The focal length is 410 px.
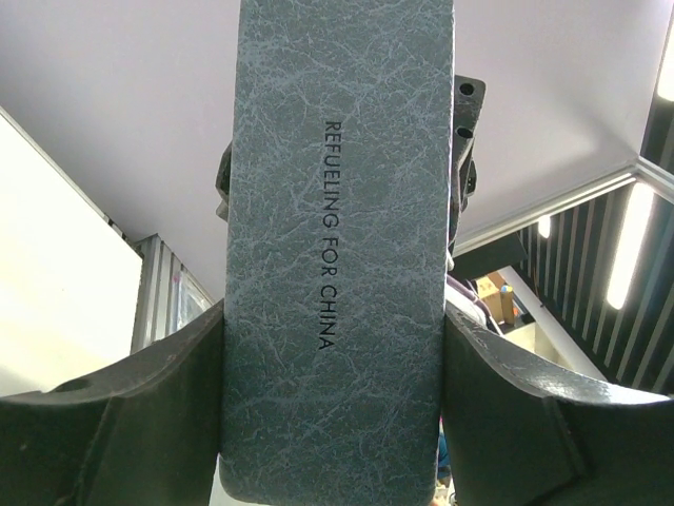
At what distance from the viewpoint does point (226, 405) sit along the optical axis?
115 millimetres

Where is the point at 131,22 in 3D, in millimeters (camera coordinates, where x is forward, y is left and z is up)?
(506, 252, 283)

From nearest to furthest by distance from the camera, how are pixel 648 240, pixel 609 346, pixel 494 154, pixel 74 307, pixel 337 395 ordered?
1. pixel 337 395
2. pixel 74 307
3. pixel 494 154
4. pixel 648 240
5. pixel 609 346

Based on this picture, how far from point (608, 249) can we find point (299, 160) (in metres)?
3.75

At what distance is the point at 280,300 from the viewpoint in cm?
11.8

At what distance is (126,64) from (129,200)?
0.21 metres

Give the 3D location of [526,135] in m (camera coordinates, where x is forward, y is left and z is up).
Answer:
(0.759, -0.352, 0.217)

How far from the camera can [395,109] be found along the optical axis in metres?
0.12

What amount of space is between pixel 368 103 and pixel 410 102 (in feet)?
0.04

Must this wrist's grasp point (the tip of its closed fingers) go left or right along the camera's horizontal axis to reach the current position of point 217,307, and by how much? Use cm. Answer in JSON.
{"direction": "left", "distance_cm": 3.5}

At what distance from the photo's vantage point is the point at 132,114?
1.874 ft

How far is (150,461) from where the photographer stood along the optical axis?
0.239 ft

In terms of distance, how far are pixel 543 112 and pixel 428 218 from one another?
0.75 metres

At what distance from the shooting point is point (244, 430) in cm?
11.5

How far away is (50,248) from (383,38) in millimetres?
448

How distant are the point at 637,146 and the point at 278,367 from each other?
3.322 ft

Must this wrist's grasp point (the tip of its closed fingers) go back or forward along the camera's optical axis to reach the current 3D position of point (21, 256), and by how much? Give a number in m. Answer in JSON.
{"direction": "forward", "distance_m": 0.239}

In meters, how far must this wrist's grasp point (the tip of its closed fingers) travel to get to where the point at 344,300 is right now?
0.03

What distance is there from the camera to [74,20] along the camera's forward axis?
1.605 ft

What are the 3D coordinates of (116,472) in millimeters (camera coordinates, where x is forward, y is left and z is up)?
(65, 35, -35)

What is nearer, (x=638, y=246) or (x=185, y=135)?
(x=185, y=135)

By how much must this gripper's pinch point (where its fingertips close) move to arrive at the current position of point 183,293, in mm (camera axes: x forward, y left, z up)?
(544, 255, -51)

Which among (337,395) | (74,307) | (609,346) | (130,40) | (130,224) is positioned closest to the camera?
(337,395)

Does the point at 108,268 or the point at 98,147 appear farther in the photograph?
the point at 98,147

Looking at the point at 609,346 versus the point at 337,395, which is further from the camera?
the point at 609,346

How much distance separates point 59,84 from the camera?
0.52 m

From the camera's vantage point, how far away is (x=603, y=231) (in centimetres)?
314.9
